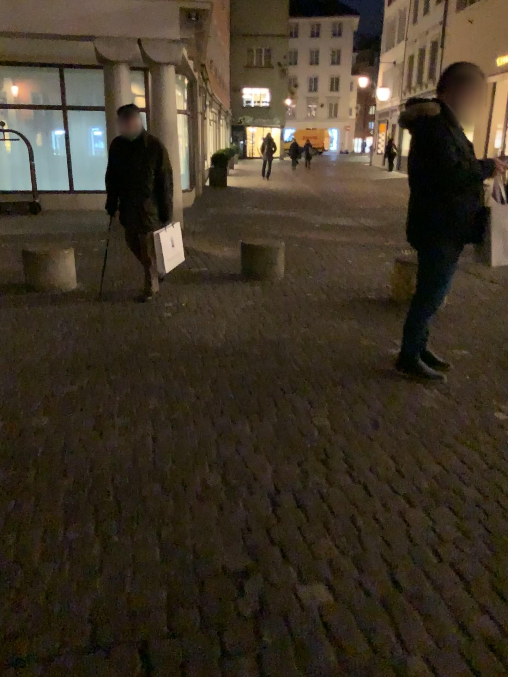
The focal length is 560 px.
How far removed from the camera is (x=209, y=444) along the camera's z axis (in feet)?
8.56

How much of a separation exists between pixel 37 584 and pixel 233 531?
0.66 meters

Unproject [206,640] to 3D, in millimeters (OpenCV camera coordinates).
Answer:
(-129, 854, 1541)

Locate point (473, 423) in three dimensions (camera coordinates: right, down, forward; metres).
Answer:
(1.12, 0.47, 2.83)

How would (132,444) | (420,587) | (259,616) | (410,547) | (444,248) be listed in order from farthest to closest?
(444,248) > (132,444) > (410,547) > (420,587) > (259,616)

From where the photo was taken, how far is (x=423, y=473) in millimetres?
2389

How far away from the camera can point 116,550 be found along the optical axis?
1908 mm

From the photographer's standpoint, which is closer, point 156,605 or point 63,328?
point 156,605

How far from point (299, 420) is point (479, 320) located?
239 cm

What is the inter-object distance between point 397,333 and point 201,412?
200 centimetres

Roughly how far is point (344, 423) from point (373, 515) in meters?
0.76

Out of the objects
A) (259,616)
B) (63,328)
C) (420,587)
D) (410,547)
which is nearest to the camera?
(259,616)

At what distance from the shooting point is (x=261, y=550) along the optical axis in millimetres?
1902

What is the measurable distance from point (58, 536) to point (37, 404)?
121 cm

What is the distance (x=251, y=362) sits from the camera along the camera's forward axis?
12.0 ft

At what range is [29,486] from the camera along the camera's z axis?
2260 millimetres

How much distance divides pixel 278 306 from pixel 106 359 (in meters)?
1.79

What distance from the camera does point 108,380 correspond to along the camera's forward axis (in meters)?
3.34

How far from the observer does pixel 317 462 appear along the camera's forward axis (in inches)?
96.8

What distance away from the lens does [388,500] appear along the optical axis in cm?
220

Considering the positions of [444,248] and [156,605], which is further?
[444,248]

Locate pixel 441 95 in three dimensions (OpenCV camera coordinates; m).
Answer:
(1.05, -1.31, 3.09)
